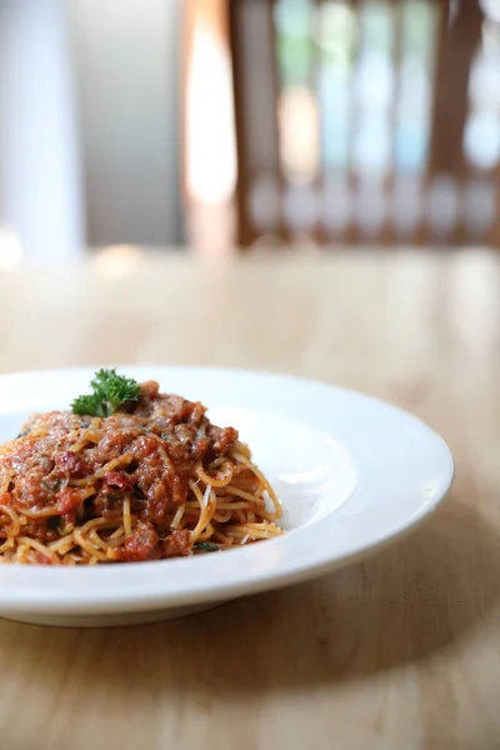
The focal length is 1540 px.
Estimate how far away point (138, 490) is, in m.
0.768
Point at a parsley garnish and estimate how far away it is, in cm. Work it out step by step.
Pixel: (106, 394)
Endpoints: (71, 410), (135, 381)
Apparent size = sqrt((135 - 71)**2 + (410 - 381)**2) = 70 px
True size ~ 3.6 cm
Distance = focal length * true size / apparent size = 1540 * 3.6 / 70 = 79.2 cm
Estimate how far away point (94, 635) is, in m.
0.731
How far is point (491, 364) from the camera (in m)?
1.018
